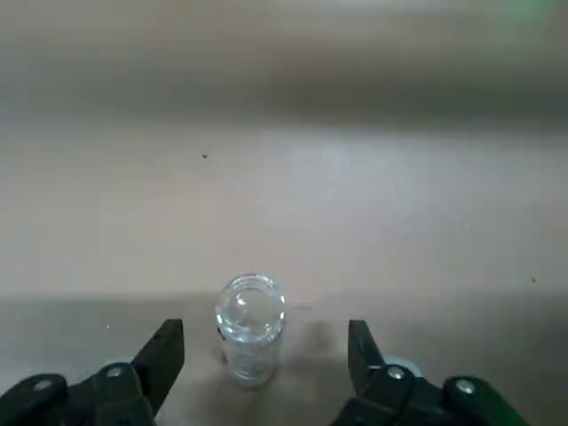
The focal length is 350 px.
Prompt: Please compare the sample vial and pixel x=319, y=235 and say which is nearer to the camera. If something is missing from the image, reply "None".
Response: the sample vial

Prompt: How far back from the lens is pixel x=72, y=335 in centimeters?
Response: 17.6 centimetres

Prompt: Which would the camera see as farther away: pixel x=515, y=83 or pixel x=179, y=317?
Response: pixel x=515, y=83

